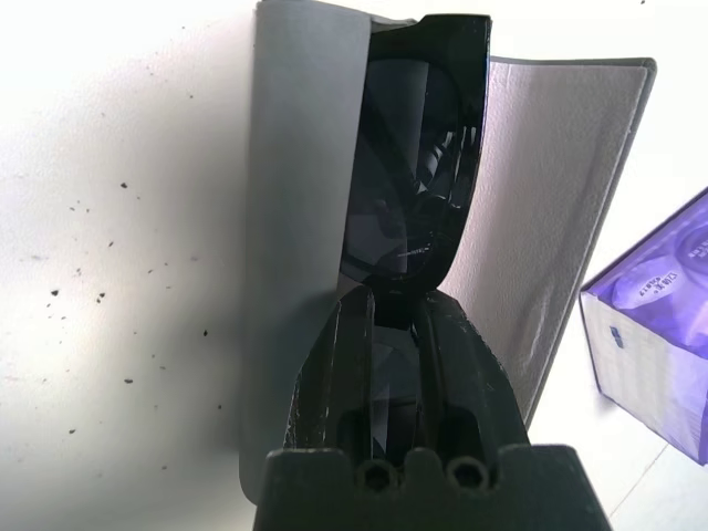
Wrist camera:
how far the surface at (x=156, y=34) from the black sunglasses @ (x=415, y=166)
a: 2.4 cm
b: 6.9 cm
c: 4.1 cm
b

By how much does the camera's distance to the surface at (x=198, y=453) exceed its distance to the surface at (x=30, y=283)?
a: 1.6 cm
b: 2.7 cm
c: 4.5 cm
c

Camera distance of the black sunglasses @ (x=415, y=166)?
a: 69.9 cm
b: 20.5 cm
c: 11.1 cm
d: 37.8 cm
c

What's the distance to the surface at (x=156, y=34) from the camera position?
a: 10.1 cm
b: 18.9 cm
a

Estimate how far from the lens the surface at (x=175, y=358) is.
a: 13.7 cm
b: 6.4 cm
a

